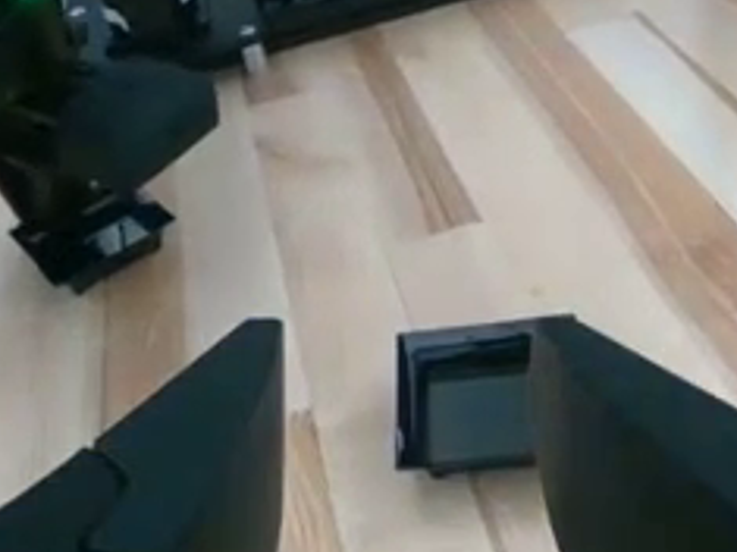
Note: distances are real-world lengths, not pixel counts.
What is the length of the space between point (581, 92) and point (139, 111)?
0.722 feet

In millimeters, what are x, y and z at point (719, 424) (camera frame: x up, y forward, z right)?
(-11, 81, 27)

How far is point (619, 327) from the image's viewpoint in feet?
1.220

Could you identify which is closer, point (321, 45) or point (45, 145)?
point (45, 145)

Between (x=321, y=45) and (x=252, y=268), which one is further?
(x=321, y=45)

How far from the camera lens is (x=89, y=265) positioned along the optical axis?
452 mm

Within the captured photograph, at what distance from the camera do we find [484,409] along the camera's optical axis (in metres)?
0.348

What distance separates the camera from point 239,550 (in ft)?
0.265

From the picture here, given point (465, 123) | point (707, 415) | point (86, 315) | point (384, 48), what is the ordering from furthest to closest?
1. point (384, 48)
2. point (465, 123)
3. point (86, 315)
4. point (707, 415)

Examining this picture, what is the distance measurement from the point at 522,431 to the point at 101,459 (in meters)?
0.276

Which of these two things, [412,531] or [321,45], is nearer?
[412,531]

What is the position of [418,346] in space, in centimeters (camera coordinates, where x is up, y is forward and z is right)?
(-2.4, 36.3, 1.7)

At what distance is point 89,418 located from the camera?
1.280 ft

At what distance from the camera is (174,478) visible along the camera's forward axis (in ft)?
0.231

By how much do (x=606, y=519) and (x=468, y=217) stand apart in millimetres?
355

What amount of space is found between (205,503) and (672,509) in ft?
0.110

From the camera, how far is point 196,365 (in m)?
0.094

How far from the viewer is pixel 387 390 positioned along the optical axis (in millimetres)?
371

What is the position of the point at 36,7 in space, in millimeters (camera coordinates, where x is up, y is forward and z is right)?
(97, 358, -121)

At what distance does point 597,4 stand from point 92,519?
55.1 cm

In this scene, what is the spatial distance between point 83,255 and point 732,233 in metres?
0.276

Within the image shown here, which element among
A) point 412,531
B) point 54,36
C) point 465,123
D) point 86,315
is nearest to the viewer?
point 412,531

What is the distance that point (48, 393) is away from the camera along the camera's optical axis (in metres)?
0.406
